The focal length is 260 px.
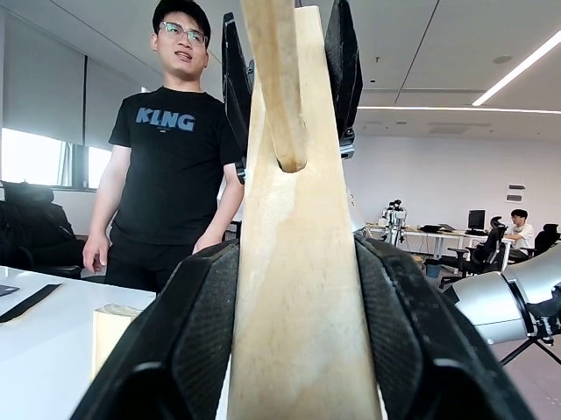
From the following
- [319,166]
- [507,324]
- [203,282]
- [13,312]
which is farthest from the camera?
[13,312]

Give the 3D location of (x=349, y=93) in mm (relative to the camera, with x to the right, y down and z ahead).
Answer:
(29, -67, 133)

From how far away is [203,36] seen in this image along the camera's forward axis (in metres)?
0.908

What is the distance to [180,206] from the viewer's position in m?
0.931

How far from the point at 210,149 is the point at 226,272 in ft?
3.094

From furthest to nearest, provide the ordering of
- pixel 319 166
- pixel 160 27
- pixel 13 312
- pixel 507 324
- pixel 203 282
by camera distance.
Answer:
1. pixel 160 27
2. pixel 13 312
3. pixel 507 324
4. pixel 319 166
5. pixel 203 282

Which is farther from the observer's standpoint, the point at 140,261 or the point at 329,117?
the point at 140,261

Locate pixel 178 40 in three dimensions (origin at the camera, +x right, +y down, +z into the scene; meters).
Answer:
(-0.364, -0.609, 0.866)

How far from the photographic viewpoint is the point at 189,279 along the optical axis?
0.214 ft

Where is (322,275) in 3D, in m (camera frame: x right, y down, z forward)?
(0.010, 0.014, 0.081)

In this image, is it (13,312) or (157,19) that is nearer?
(13,312)

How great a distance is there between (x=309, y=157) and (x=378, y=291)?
5.5 cm

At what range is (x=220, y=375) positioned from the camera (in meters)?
0.069

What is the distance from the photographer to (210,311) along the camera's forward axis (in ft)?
0.216

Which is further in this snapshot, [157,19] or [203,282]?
[157,19]

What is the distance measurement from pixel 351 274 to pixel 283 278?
0.82 inches

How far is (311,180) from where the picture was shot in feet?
0.313

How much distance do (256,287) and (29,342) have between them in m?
0.727

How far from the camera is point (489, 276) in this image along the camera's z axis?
28.7cm

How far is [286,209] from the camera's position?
0.297ft

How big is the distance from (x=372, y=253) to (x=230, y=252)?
4.2 centimetres

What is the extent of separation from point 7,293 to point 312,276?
1.072 m

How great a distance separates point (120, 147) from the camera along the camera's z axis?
0.944 m
